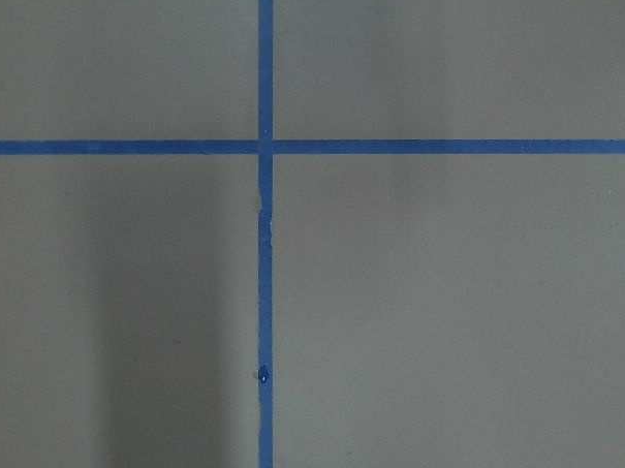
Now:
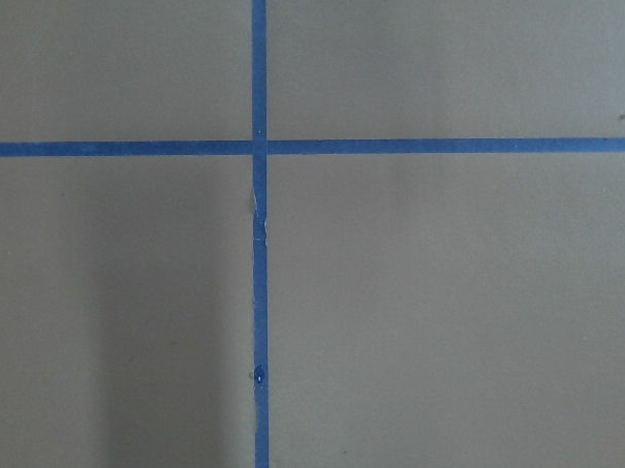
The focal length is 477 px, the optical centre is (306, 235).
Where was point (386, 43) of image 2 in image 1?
[393, 44]
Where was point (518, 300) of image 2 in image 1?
[523, 301]
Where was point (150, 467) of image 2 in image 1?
[153, 467]
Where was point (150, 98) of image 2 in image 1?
[156, 97]
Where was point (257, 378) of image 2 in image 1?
[262, 378]
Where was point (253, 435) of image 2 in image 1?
[257, 435]
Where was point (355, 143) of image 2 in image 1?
[361, 143]
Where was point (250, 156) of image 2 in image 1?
[256, 155]
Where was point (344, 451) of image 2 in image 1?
[348, 452]
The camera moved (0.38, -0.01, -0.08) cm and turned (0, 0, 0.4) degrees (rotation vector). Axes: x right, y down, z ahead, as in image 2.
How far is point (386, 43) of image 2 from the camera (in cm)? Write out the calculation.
Match in image 1: (393, 44)
Lens distortion: small
Corrected for the turn = (393, 44) rotated by (0, 0, -0.4) degrees = (392, 43)
Parallax in x = 392 − 386 = 6 px, too small to triangulate
Depth by eye ≈ 33.5 cm
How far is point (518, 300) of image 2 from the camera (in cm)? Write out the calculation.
Match in image 1: (523, 301)
Lens distortion: small
Corrected for the turn = (523, 301) rotated by (0, 0, -0.4) degrees = (523, 299)
Parallax in x = 523 − 518 = 5 px, too small to triangulate
Depth by eye ≈ 34.1 cm
